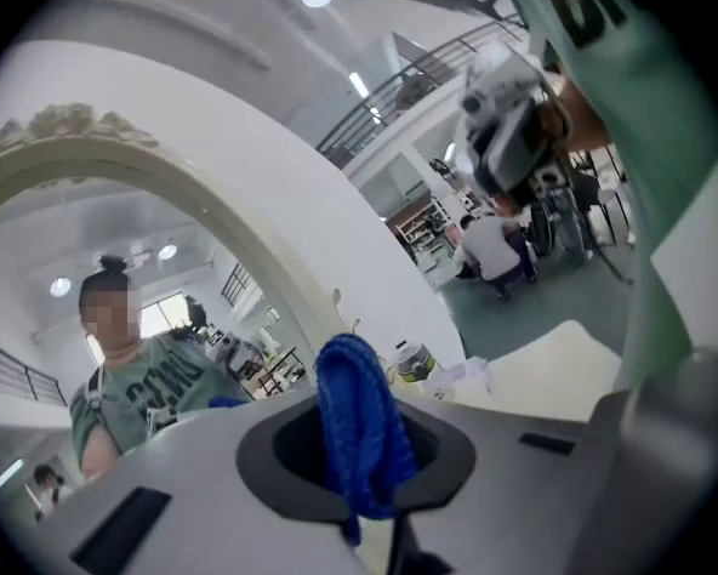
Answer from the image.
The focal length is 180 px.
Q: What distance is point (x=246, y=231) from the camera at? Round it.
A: 22 cm
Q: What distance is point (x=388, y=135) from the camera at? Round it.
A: 287 cm
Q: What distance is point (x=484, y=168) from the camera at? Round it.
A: 10 cm
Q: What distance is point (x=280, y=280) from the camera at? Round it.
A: 24 cm
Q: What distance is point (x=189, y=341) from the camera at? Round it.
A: 45 cm
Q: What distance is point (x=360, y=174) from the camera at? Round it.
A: 318 cm
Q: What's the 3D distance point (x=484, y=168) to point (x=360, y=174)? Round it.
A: 370 cm
